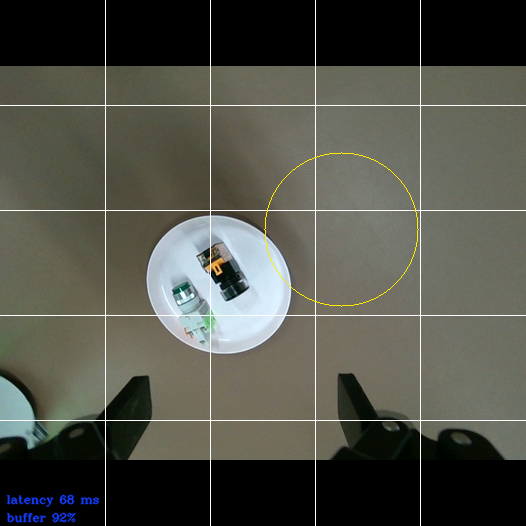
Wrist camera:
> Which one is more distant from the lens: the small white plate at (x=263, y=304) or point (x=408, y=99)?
small white plate at (x=263, y=304)
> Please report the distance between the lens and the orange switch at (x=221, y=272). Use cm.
37
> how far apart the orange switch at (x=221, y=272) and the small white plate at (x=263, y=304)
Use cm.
8
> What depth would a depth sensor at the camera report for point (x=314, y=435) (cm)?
47
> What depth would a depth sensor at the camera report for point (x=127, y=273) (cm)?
42
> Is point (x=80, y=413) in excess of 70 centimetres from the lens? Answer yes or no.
No
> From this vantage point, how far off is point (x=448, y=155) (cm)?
35
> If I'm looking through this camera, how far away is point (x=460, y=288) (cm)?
39
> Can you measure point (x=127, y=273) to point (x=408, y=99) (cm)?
39
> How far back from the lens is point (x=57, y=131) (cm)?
38
